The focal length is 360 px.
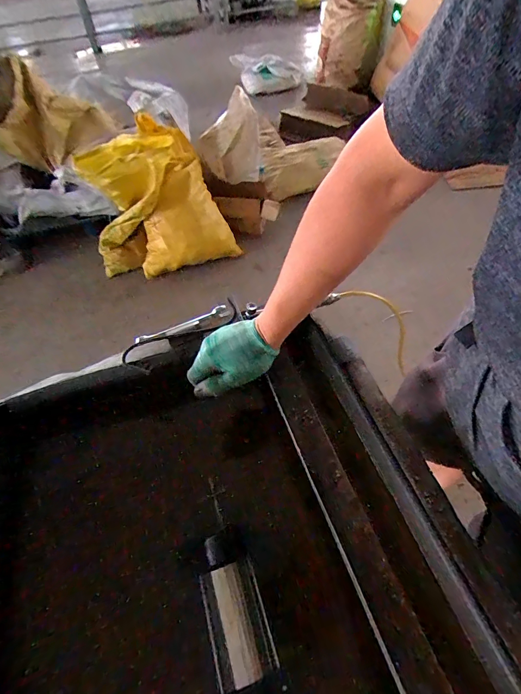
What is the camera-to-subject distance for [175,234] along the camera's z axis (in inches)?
65.83

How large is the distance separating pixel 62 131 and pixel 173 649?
1943mm

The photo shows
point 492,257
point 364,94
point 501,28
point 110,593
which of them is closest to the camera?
point 501,28

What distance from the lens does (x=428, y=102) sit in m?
0.265

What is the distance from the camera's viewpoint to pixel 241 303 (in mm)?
1979

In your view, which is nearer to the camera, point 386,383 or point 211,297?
point 386,383

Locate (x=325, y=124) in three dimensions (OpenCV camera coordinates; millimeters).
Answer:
(399, -1368, 2199)

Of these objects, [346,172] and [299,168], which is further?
[299,168]

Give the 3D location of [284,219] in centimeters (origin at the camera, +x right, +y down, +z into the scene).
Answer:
(13.0, -68.6, 192.4)

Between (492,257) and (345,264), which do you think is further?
(345,264)

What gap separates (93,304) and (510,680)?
6.351 feet

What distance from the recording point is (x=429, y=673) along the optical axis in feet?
1.151

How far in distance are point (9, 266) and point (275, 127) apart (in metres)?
1.886

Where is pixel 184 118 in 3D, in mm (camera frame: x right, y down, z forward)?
(-426, -1279, 1996)

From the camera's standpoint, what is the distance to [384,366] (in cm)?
153.0

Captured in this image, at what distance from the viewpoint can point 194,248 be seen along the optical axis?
5.644 ft

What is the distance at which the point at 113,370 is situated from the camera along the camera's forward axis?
583mm

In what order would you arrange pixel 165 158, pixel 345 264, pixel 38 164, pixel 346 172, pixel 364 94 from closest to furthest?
pixel 346 172 < pixel 345 264 < pixel 165 158 < pixel 38 164 < pixel 364 94

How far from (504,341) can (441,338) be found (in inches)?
56.44

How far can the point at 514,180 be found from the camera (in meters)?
0.264

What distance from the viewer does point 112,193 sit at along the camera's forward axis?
1487mm

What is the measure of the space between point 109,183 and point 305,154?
3.895ft

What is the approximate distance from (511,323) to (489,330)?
0.037 metres
